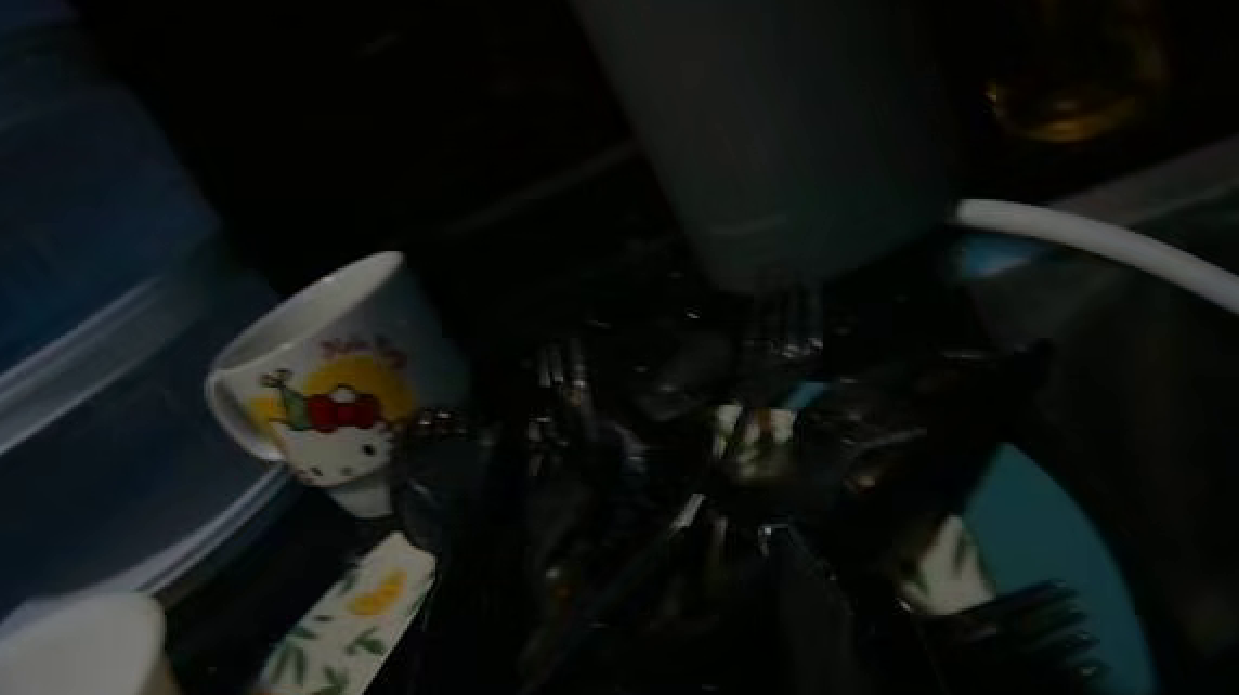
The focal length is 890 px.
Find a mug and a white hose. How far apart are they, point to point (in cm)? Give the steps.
Mug: at (312, 388), depth ≈ 32.1 cm
White hose: at (1151, 256), depth ≈ 30.0 cm
Gap across the image ≈ 29.3 cm
Depth gap = 32.1 - 30.0 = 2.1 cm
Straight-line distance = sqrt(gap across the image^2 + depth gap^2) = sqrt(29.3^2 + 2.1^2) = 29.4 cm
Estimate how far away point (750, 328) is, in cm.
27.4
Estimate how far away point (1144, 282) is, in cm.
30.7
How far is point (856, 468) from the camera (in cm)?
18.2
